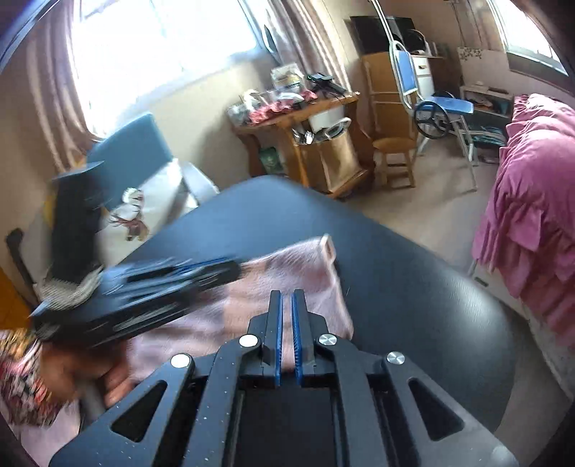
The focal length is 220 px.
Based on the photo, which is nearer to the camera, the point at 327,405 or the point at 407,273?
the point at 327,405

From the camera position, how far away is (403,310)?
0.448ft

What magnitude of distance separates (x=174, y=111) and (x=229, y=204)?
1.002 metres

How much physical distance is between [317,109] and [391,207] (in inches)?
23.29

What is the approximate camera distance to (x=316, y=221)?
242 millimetres

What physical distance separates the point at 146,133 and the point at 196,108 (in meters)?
0.386

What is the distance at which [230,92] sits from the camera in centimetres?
104.4

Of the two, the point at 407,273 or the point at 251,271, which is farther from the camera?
the point at 251,271

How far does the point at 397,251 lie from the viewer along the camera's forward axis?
0.175 metres

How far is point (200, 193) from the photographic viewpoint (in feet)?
1.699

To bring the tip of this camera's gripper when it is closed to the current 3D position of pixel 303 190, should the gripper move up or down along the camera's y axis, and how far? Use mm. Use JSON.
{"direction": "up", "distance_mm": 104}

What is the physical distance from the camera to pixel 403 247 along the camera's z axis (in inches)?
6.91

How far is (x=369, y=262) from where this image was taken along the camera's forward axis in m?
0.179

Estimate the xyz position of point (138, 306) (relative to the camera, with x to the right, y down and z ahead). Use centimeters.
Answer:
(-7.0, 3.3, 8.6)

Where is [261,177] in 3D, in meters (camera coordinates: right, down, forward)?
(-0.040, -0.111, 0.387)

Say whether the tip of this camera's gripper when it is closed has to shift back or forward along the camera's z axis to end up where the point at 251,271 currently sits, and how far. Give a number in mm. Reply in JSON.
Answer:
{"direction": "forward", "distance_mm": 74}

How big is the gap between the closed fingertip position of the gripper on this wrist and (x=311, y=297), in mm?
42

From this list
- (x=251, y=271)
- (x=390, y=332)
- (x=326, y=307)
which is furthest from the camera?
(x=251, y=271)

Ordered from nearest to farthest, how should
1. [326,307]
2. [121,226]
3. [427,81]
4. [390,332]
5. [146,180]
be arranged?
[390,332], [326,307], [121,226], [146,180], [427,81]

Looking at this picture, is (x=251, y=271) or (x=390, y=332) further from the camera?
(x=251, y=271)

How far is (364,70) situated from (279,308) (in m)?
1.931

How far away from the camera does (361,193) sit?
3.783ft

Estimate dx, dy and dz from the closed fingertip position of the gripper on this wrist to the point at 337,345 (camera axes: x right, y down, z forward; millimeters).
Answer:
(20, 4, -54)

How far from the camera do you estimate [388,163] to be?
1213mm

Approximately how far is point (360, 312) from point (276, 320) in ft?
0.268

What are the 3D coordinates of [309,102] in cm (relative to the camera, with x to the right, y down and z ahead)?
(11.6, -60.5, 83.5)

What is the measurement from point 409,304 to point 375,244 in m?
0.069
